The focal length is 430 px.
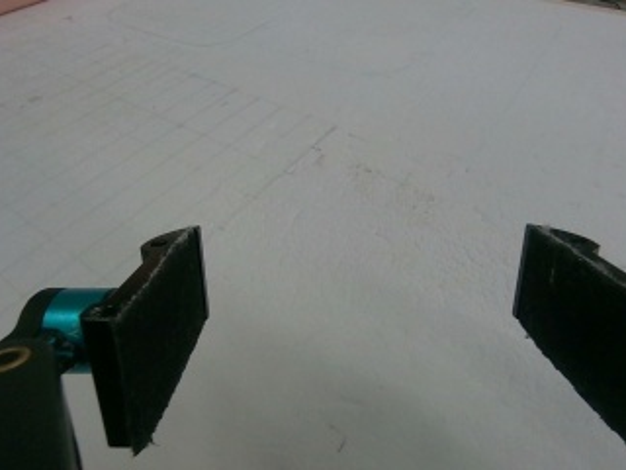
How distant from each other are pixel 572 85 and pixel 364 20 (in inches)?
6.59

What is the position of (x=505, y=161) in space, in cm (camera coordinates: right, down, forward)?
(9.9, -3.8, 21.7)

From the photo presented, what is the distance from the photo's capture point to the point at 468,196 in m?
0.199

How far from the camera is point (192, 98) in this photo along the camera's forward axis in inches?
10.63

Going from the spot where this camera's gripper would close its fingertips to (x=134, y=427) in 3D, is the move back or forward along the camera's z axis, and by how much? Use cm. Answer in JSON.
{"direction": "back", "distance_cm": 4.6}

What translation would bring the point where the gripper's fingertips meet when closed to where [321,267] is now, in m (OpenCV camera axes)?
(-0.006, 0.007, 0.062)

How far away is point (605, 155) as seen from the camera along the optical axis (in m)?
0.217

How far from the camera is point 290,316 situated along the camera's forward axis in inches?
6.26

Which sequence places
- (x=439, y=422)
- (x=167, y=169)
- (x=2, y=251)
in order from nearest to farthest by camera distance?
1. (x=439, y=422)
2. (x=2, y=251)
3. (x=167, y=169)

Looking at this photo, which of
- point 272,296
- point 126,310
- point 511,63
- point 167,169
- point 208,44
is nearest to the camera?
point 126,310

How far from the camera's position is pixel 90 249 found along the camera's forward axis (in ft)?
0.607

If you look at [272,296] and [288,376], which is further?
[272,296]

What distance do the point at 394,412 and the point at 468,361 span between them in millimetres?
32

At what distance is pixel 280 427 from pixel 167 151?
16.1 centimetres

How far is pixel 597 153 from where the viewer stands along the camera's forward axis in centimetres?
21.8

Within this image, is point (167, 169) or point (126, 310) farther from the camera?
point (167, 169)

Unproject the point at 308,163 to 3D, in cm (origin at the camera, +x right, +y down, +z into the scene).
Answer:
(-0.3, -3.7, 22.0)

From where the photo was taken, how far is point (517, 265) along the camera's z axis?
0.171 meters

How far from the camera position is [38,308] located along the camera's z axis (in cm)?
7.5

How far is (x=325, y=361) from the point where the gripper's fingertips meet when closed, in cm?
5.0

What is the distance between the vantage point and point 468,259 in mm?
174

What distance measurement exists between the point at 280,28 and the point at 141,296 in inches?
12.73

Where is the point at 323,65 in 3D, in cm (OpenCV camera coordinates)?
(0.7, -11.7, 29.4)

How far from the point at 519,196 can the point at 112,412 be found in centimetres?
19.0

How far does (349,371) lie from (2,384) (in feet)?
0.348

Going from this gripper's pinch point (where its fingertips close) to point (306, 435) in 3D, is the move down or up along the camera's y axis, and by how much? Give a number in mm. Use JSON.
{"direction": "down", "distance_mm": 55}

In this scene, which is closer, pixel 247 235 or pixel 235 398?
pixel 235 398
